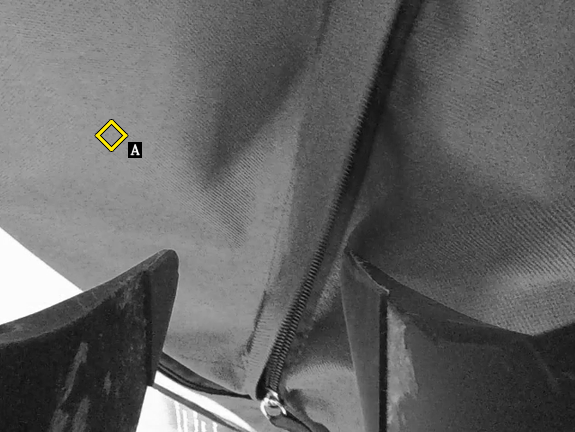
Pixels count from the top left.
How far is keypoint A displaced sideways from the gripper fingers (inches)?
About 2.4 in left, I think.

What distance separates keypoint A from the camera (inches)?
Its depth is about 6.3 in.

